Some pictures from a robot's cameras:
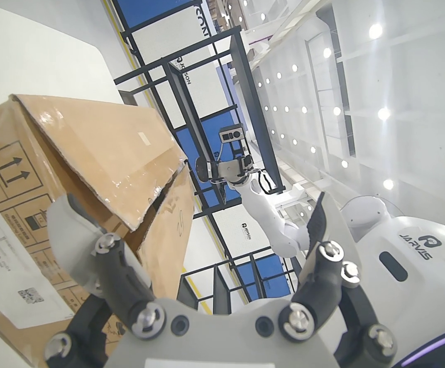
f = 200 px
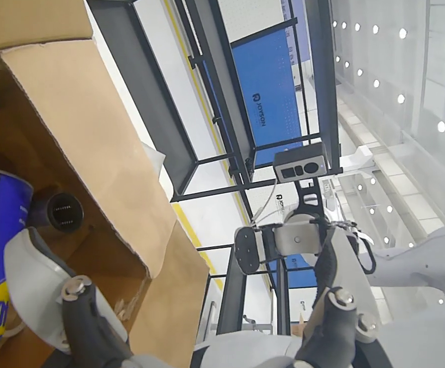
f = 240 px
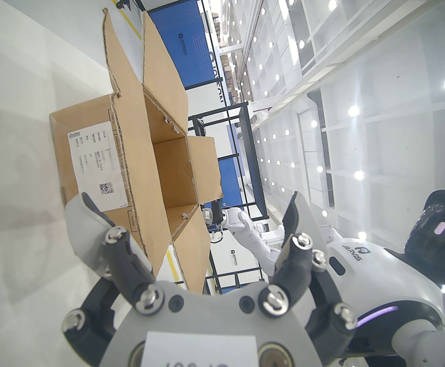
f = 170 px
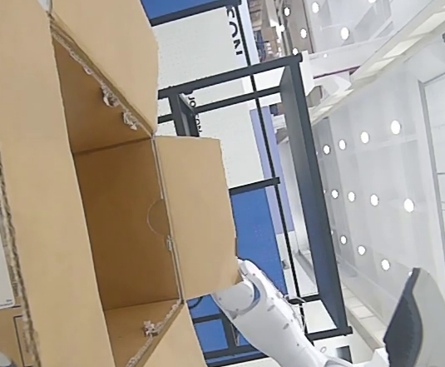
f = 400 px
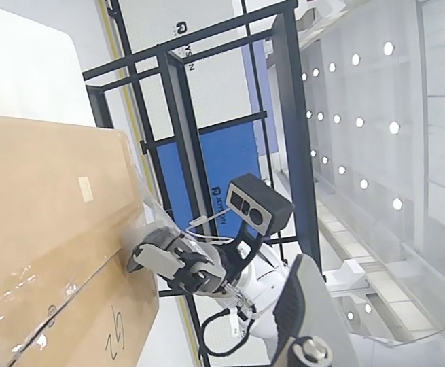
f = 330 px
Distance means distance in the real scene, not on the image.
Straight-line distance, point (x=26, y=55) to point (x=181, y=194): 2.82 m.
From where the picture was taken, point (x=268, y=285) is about 0.44 m away.
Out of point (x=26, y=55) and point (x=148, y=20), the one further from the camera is point (x=148, y=20).
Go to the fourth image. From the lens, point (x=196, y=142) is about 0.60 m away.
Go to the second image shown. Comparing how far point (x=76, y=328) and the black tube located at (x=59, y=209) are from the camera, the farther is the black tube located at (x=59, y=209).
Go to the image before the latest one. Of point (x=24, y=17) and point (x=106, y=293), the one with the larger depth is point (x=106, y=293).
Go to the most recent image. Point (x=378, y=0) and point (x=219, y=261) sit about 6.38 m from each other.
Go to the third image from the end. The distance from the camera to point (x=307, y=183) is 5.57 m.
